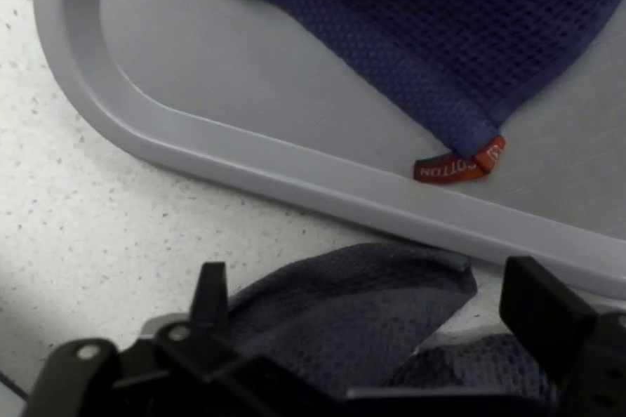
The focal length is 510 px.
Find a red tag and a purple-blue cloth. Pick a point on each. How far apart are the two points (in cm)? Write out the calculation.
Red tag: at (446, 168), depth ≈ 21.0 cm
Purple-blue cloth: at (458, 42), depth ≈ 18.1 cm
Gap in the image plane ≈ 4.2 cm
Depth gap = 21.0 - 18.1 = 2.9 cm
Straight-line distance = √(gap in the image plane² + depth gap²) = √(4.2² + 2.9²) = 5.1 cm
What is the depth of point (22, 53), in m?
0.222
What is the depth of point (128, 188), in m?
0.244
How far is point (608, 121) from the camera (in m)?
0.195
